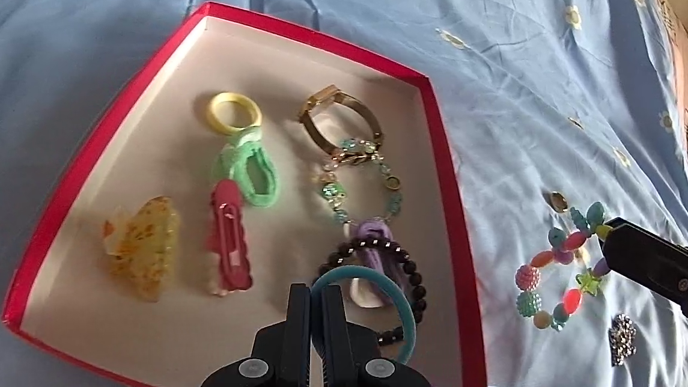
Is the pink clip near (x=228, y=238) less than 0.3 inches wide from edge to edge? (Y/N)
N

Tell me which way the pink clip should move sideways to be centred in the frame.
right

